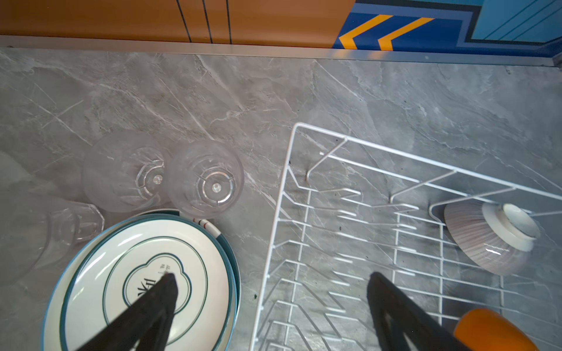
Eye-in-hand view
Relative to the jaws, the side-to-side position of the small ribbed bowl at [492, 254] is 302 millimeters right.
